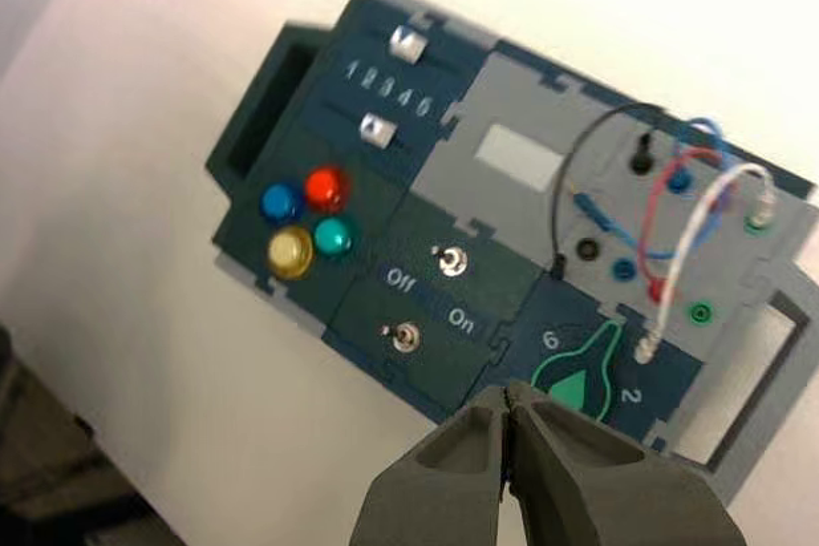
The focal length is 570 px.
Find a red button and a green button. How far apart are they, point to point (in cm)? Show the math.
Red button: pixel (324, 187), depth: about 35.6 cm
Green button: pixel (332, 235), depth: about 35.1 cm
Difference across the image: about 3.1 cm
Depth difference = 35.6 - 35.1 = 0.5 cm
Total distance = sqrt(difference across the image^2 + depth difference^2) = sqrt(3.1^2 + 0.5^2) = 3.1 cm
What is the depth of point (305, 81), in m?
0.38
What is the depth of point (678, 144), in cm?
30.8
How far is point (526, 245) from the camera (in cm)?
32.7
